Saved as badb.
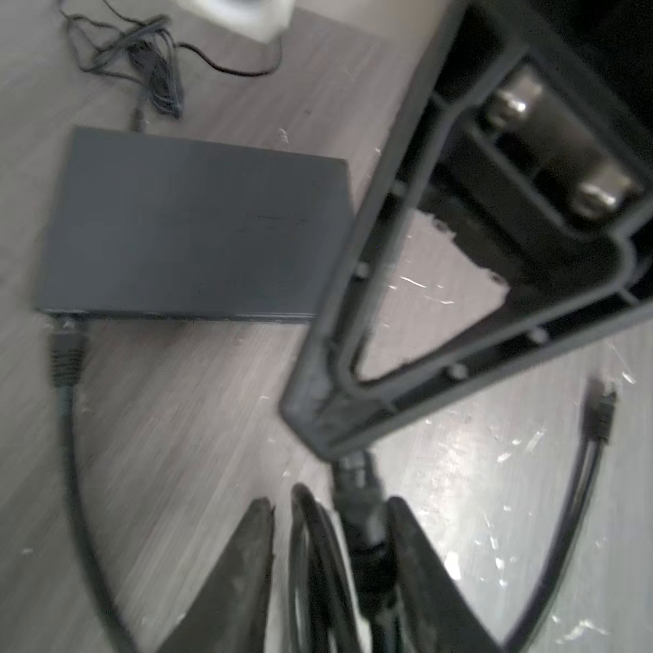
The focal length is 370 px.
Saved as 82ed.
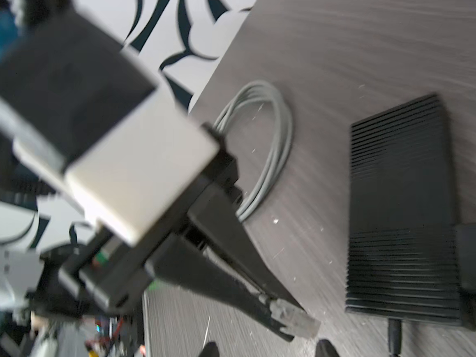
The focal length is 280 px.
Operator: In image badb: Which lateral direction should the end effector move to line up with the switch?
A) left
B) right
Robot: A
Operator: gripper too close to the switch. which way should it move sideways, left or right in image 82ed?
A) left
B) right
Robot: A
